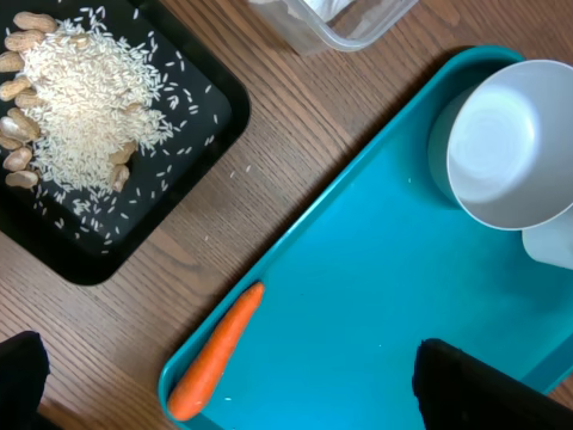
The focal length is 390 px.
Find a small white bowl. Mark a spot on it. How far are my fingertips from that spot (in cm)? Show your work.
Where the fingertips would meet: at (227, 352), depth ≈ 9.5 cm
Small white bowl: at (523, 147), depth ≈ 31.6 cm
Forward = object depth - fingertip depth = 31.6 - 9.5 = 22.1 cm
Right of the fingertips ≈ 24.2 cm
Down from the fingertips ≈ -9.0 cm
Straight-line distance = √(forward² + right² + down²) = √(22.1² + 24.2² + (-9.0)²) = 34.0 cm
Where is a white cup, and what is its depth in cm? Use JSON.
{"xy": [566, 243], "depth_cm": 30.0}
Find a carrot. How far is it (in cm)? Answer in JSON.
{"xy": [191, 393], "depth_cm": 32.0}
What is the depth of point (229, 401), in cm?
35.9
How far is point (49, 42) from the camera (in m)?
0.271
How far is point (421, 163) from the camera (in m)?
0.318
